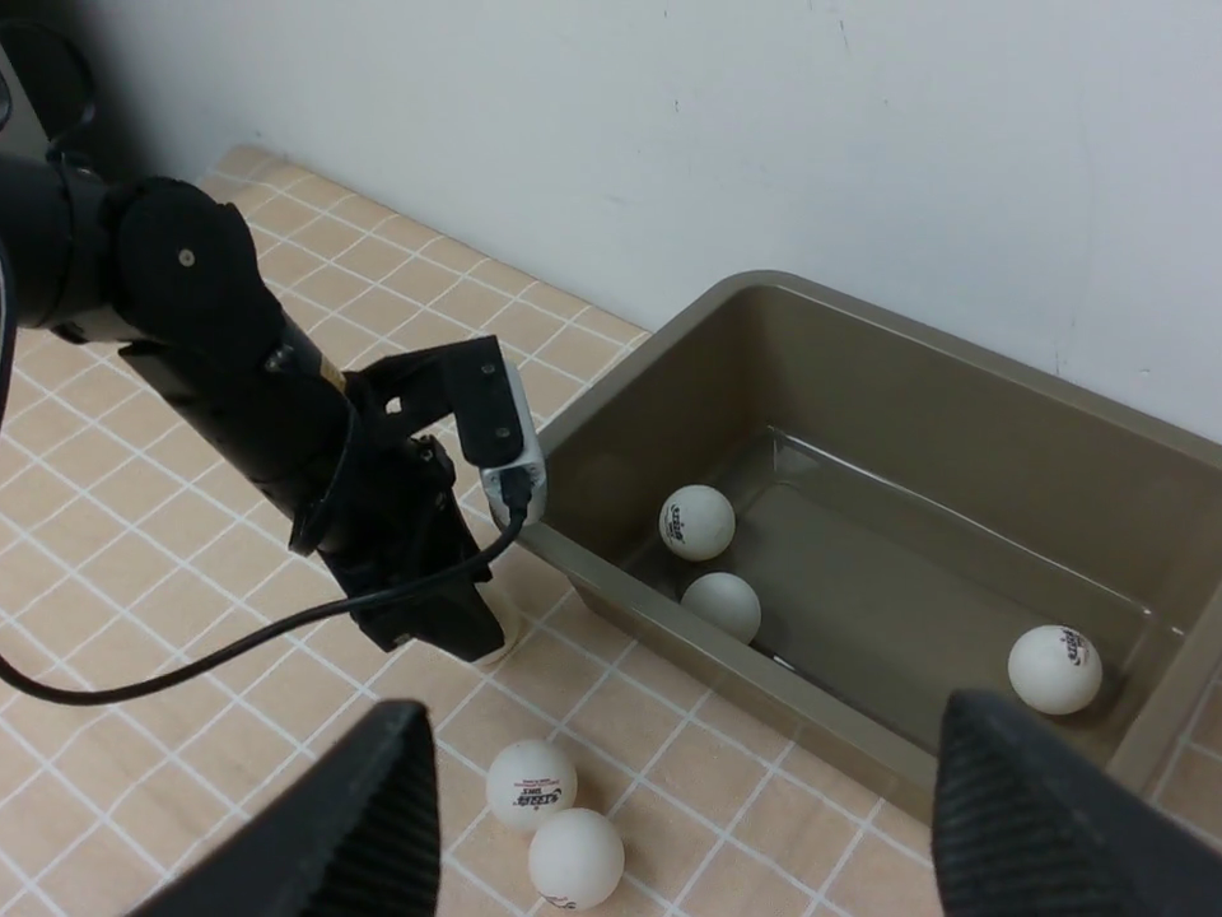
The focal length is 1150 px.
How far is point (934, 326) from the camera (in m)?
0.599
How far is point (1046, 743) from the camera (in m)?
0.102
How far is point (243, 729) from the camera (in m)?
0.565
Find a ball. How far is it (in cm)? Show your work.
Pixel: (1054, 664)
Edge pixels: (1055, 625), (1055, 715)
Apparent size = 715 - 625 = 90 px
Physical size ≈ 4.0 cm
Depth = focal length · physical size / apparent size = 1150 · 4.0 / 90 = 51.1 cm
